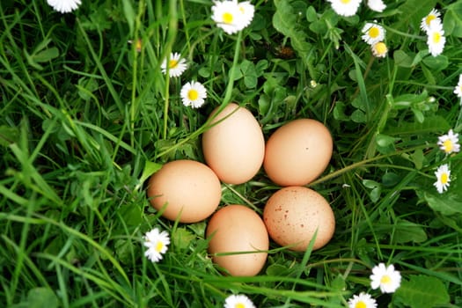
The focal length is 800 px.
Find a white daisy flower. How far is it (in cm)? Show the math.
Location: (156, 244)
Endpoints: (152, 261), (158, 230)
Apparent size = sqrt((158 - 152)^2 + (261 - 230)^2) = 32 px
Physical size: about 2.2 cm
Distance from the camera = focal length * physical size / apparent size = 800 * 2.2 / 32 = 55.0 cm
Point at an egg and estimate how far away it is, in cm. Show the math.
Location: (234, 144)
Endpoints: (231, 103), (237, 183)
Apparent size = sqrt((237 - 231)^2 + (183 - 103)^2) = 80 px
Physical size: about 5.9 cm
Distance from the camera = focal length * physical size / apparent size = 800 * 5.9 / 80 = 59.0 cm
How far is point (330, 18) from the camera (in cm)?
57.1
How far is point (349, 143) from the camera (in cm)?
62.3
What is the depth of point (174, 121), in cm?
59.3
